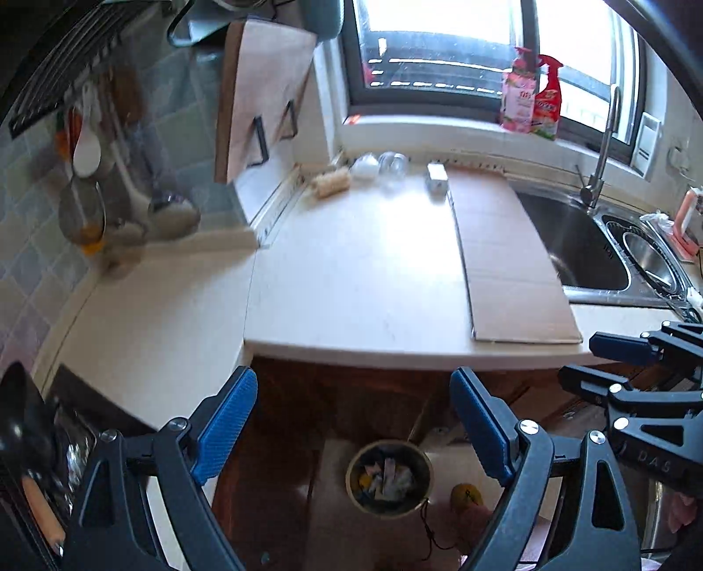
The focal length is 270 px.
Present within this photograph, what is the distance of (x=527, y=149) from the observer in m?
0.532

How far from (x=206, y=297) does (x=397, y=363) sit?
30.3cm

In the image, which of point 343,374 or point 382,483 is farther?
point 382,483

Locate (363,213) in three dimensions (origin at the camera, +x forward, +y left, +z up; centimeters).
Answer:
(48.4, -2.5, 15.5)

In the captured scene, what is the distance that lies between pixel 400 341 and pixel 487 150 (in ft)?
1.950

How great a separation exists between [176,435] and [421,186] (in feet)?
1.937

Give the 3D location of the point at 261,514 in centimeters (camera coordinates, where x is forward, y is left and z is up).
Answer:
(36.2, 16.4, -40.3)

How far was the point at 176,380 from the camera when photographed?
0.955 ft

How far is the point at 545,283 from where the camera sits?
31.9 centimetres

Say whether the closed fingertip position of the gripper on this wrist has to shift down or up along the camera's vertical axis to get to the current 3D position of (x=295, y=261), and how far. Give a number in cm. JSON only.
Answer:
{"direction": "up", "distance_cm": 9.1}

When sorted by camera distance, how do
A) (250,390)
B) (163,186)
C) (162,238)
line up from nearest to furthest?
(250,390) → (163,186) → (162,238)

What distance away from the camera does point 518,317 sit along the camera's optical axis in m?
0.291

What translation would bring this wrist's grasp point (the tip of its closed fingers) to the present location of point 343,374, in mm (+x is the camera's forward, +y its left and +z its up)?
(222, 8, -67)

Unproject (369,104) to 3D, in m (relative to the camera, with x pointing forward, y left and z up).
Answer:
(0.629, -0.055, 0.551)

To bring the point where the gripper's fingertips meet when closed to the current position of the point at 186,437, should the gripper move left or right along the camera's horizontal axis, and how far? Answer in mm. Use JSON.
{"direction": "left", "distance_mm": 51}

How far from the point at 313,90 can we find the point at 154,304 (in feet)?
1.724

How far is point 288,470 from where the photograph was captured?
0.500 m

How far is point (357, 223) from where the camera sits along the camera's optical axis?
0.462 meters

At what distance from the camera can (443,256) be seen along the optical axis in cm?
38.6

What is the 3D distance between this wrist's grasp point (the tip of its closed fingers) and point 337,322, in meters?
0.199

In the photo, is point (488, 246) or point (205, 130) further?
point (488, 246)

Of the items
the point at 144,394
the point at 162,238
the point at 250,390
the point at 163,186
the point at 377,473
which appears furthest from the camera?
the point at 377,473

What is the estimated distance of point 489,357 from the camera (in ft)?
0.907

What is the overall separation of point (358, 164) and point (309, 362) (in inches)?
17.31

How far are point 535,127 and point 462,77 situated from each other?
257mm

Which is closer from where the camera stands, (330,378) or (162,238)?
(330,378)

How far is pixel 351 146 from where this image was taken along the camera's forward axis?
63.1 centimetres
